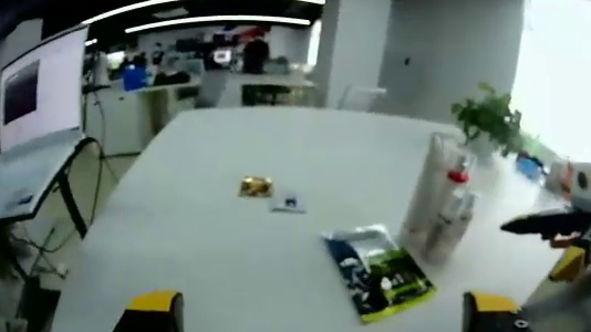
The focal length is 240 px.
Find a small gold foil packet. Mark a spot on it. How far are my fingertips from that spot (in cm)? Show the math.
Where the fingertips would meet: pixel (318, 279), depth ~ 12.4 cm
Small gold foil packet: pixel (255, 187), depth ~ 45.7 cm
Forward = object depth - fingertip depth = 45.7 - 12.4 = 33.3 cm
Right of the fingertips ~ -13.3 cm
Down from the fingertips ~ -5.3 cm
Distance = sqrt(forward**2 + right**2 + down**2) = sqrt(33.3**2 + (-13.3)**2 + (-5.3)**2) = 36.2 cm
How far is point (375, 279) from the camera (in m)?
0.29
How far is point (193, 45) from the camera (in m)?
3.77
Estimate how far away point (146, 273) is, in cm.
23.6
